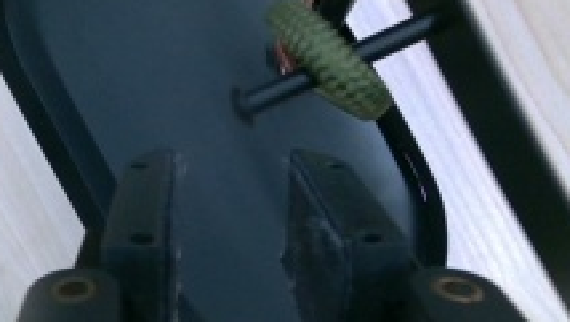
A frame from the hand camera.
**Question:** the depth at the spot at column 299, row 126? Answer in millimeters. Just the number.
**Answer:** 298

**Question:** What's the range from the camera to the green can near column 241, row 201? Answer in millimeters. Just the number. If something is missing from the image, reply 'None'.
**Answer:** None

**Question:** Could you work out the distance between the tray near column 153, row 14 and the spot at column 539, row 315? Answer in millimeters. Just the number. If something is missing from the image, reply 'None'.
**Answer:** 245

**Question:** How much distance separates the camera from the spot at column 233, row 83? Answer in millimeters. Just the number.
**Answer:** 297

